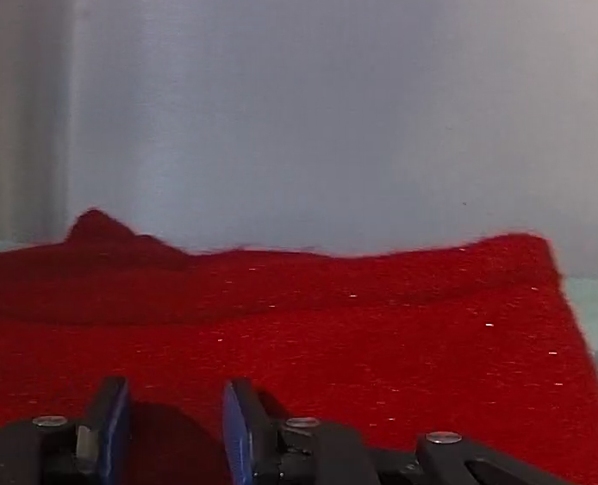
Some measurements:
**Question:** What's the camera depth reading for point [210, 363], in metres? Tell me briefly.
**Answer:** Estimated at 0.150 m.

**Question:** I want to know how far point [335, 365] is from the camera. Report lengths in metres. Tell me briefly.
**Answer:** Estimated at 0.154 m.

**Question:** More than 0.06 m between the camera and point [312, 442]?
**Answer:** yep

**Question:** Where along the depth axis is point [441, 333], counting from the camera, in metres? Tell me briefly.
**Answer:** That's 0.165 m.

